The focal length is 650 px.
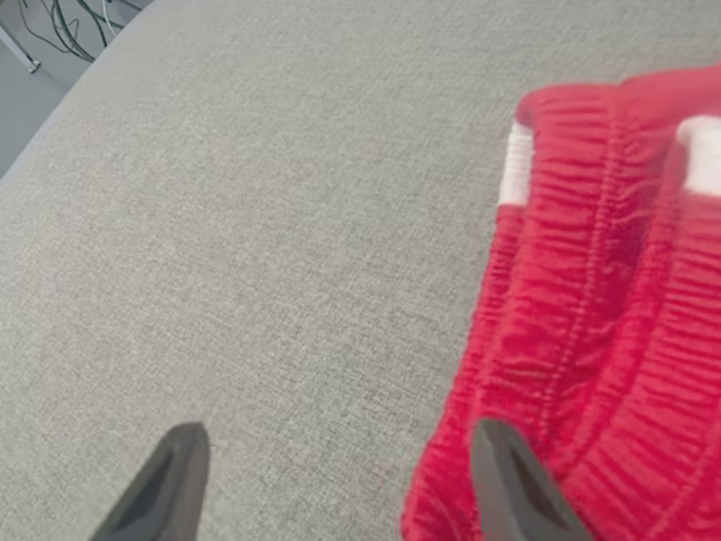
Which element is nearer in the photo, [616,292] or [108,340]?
[616,292]

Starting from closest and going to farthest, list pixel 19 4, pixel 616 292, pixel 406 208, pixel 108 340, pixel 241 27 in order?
1. pixel 616 292
2. pixel 406 208
3. pixel 108 340
4. pixel 241 27
5. pixel 19 4

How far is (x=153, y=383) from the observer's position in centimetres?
22.8

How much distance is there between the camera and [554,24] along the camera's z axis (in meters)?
0.237

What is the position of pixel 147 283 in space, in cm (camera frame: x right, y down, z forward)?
(-8.7, 0.5, 26.5)

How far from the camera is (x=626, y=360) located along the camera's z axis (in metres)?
0.112

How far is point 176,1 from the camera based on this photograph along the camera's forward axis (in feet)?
1.518

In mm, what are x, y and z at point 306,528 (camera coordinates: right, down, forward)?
(-14, 67, 161)

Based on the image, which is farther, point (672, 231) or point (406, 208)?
point (406, 208)

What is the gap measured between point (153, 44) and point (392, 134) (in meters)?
0.263

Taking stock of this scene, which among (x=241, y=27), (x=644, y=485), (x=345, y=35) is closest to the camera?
(x=644, y=485)

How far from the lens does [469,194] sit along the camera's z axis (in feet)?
0.668

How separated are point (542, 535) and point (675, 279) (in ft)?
0.180

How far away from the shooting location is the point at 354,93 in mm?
270

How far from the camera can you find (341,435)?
0.173 meters

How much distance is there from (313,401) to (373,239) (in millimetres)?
57

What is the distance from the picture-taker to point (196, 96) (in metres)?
0.347

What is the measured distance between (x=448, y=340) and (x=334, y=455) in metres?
0.043

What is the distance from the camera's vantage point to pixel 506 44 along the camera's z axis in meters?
0.242

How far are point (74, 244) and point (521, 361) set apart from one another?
0.268m

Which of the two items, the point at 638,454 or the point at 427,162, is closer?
the point at 638,454

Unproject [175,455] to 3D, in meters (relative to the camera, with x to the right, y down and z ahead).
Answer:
(-0.027, 0.027, 0.091)

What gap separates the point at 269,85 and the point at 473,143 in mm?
130
